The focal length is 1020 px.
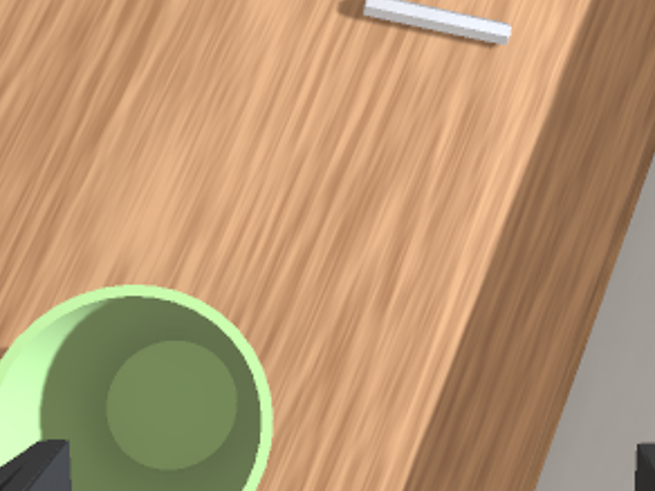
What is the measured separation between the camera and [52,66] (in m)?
0.40

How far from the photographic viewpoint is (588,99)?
1.320 ft

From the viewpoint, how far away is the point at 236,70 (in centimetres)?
39.8

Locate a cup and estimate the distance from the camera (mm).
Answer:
[135, 424], 380 mm

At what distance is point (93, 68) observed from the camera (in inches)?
15.57

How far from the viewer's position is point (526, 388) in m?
0.39

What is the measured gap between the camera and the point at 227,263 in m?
0.39

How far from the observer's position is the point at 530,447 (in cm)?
38.8

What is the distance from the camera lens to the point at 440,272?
1.290 feet

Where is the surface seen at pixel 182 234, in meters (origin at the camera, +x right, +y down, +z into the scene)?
(-0.053, -0.005, 0.391)
